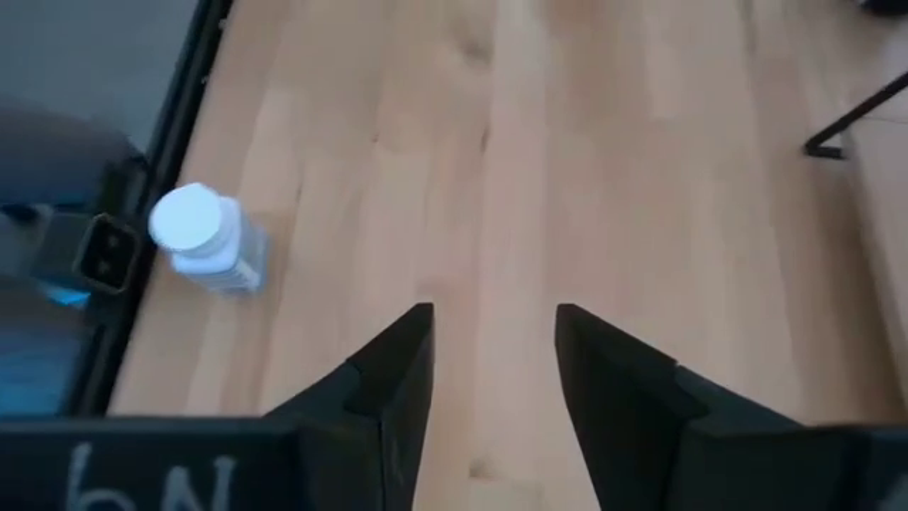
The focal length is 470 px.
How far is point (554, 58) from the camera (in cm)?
41.7
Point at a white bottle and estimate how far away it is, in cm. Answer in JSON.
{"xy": [203, 229], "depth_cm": 25.7}
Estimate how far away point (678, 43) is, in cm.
43.3
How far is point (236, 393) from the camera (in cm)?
30.6
